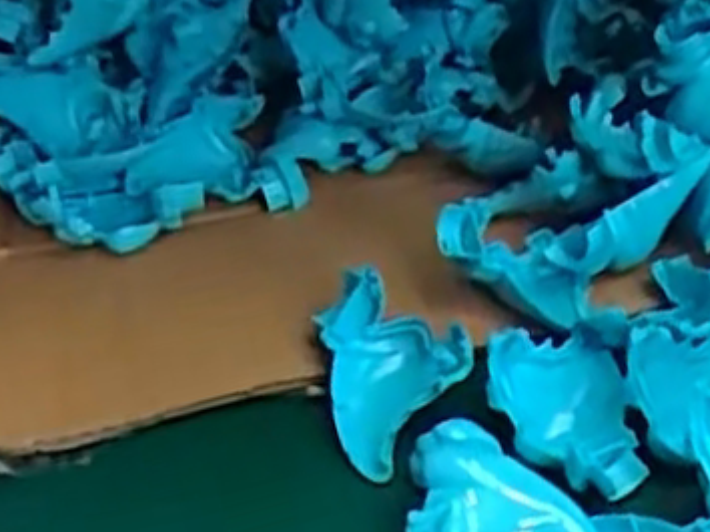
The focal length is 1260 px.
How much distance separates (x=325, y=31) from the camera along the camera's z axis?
1.970 feet

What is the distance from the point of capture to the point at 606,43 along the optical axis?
57.6cm

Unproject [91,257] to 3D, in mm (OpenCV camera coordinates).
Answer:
(-111, -4, 555)

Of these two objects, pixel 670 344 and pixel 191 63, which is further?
pixel 191 63

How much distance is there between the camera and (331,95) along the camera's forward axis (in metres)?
0.56

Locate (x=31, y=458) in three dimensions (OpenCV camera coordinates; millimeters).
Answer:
(-111, 65, 460)

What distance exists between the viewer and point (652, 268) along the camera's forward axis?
0.49 m

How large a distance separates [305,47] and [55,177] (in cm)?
12.7

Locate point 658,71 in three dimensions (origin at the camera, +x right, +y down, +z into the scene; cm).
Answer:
(12.3, -7.8, 49.7)

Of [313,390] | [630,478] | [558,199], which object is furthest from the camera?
[558,199]

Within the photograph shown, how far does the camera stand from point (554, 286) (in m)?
0.51

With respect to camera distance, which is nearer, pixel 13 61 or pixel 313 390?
pixel 313 390

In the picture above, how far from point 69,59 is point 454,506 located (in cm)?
31.3

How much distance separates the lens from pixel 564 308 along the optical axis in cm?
50.0

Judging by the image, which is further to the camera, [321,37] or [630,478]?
[321,37]

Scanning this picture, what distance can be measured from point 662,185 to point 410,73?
140 millimetres

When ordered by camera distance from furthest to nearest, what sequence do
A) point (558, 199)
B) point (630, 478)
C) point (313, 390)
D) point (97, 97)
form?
point (97, 97) > point (558, 199) > point (313, 390) > point (630, 478)

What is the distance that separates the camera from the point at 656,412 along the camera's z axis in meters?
0.43

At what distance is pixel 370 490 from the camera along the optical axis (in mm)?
439

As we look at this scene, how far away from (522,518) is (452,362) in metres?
0.07

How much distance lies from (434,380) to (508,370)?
0.03 metres

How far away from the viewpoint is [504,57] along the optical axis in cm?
60.6
